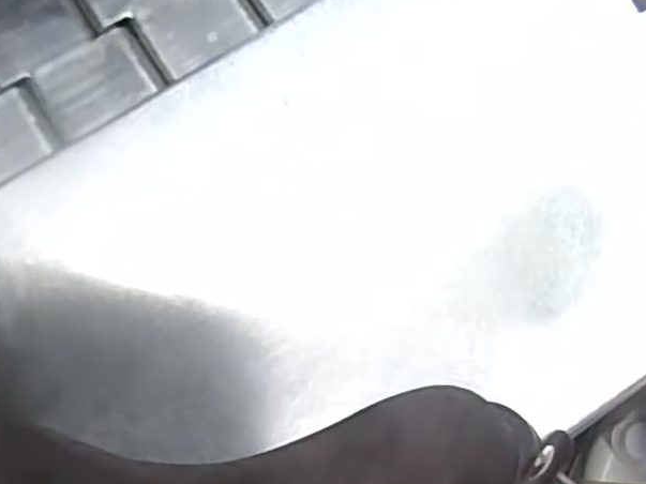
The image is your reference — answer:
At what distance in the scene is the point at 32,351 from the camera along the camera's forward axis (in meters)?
0.364

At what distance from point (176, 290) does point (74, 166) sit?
0.076 metres

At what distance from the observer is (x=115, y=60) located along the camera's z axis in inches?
18.18

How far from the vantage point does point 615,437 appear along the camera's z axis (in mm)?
742

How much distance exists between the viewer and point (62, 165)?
15.32 inches

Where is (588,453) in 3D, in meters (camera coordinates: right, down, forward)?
(0.300, 0.241, 0.765)

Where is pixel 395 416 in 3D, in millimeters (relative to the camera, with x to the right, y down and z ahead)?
(27, 64, 261)

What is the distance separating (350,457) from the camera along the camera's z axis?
0.821 ft

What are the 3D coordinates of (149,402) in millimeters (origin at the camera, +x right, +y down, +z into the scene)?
(-72, 73, 346)

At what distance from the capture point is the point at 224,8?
0.459m

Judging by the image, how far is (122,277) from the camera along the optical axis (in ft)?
1.201

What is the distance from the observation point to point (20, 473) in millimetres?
207

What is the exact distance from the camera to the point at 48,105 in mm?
461
